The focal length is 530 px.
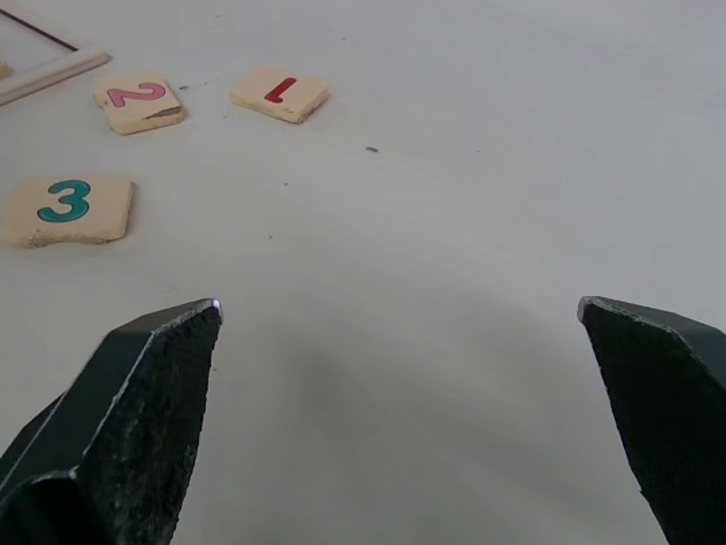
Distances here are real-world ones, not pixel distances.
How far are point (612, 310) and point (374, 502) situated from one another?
60 millimetres

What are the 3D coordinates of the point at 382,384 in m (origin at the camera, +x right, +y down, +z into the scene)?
(0.005, 0.028, 0.131)

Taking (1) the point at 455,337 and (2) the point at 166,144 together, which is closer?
(1) the point at 455,337

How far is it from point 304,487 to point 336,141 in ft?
0.448

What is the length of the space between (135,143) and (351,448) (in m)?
0.141

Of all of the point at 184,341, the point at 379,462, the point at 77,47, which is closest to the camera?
the point at 184,341

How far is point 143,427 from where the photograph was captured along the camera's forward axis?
0.218 ft

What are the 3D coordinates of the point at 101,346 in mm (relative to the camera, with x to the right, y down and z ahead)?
(-35, 10, 70)

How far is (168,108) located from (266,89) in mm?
42

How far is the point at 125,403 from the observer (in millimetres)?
63

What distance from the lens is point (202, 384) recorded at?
0.293ft

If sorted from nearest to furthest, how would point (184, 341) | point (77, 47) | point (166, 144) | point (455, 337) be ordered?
1. point (184, 341)
2. point (455, 337)
3. point (166, 144)
4. point (77, 47)

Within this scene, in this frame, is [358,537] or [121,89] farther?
[121,89]

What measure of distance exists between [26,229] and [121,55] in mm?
116

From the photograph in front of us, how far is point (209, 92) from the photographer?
0.723 feet

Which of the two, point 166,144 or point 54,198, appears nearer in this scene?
point 54,198

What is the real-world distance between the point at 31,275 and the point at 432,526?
126mm

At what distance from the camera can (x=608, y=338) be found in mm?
92

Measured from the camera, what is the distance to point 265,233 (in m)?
0.167

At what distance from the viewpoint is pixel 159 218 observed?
16.7 centimetres

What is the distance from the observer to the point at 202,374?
8.9 cm

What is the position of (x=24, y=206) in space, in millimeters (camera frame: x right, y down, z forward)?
(-106, -21, 161)

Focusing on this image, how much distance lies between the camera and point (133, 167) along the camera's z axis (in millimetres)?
184
